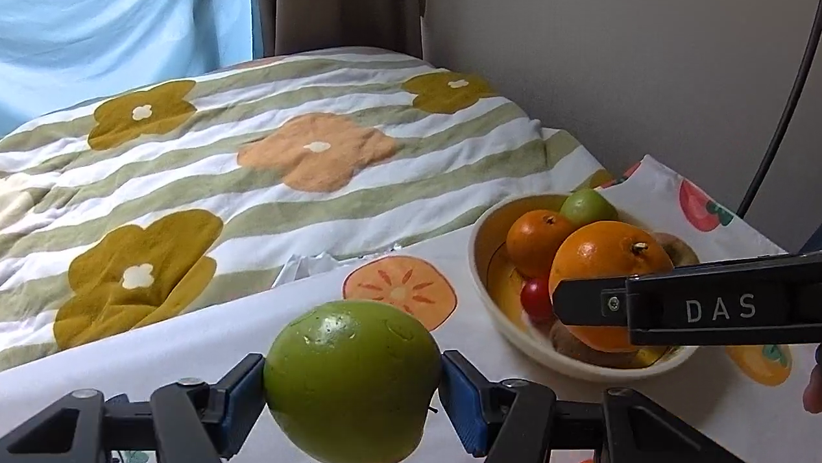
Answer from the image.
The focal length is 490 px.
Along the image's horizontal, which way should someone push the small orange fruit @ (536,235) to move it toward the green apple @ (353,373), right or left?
left
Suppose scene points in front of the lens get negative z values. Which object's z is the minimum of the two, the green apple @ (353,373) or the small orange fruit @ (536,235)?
the small orange fruit
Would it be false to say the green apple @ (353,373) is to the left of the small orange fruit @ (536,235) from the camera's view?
no
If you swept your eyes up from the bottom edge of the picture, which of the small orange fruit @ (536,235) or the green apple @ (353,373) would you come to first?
the green apple
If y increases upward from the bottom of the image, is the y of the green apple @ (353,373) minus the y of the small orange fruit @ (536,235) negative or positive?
negative
